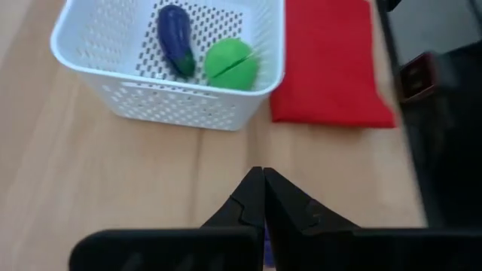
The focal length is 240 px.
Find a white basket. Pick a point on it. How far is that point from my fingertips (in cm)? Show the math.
Where the fingertips would meet: pixel (265, 180), depth ≈ 11.0 cm
White basket: pixel (104, 44), depth ≈ 20.4 cm
Ahead = object depth - fingertip depth = 20.4 - 11.0 = 9.4 cm
Right of the fingertips ≈ -12.7 cm
Down from the fingertips ≈ -9.8 cm
Total distance = √(ahead² + right² + down²) = √(9.4² + (-12.7)² + (-9.8)²) = 18.6 cm
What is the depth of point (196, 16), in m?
0.281
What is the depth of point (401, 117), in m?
0.281
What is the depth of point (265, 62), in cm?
20.3
